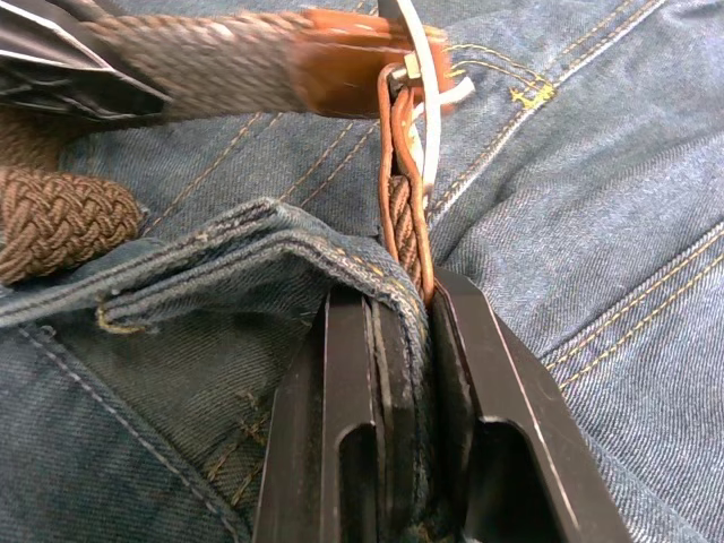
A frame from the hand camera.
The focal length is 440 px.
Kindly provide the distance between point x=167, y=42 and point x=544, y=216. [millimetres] Approximately 124 millimetres.
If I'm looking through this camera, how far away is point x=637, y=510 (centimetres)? Estimated at 12.0 centimetres.
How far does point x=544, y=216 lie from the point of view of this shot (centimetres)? I'd estimate 15.1 centimetres.
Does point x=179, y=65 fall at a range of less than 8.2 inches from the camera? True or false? True.
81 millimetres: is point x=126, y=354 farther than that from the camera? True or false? True.
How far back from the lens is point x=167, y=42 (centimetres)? Point x=167, y=42 sits about 11.1 centimetres away.
